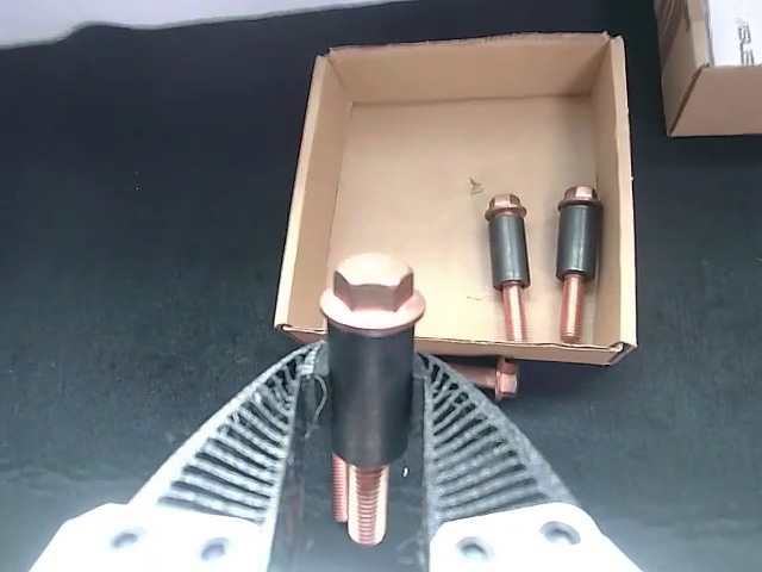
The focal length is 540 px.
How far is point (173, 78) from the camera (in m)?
0.36
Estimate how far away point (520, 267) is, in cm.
25.6
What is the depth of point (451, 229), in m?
0.28
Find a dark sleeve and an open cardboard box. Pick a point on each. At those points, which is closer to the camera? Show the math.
Dark sleeve: at (370, 364), depth ≈ 11.2 cm
Open cardboard box: at (466, 125), depth ≈ 29.7 cm
Compare the depths: 11.2 < 29.7
Answer: dark sleeve
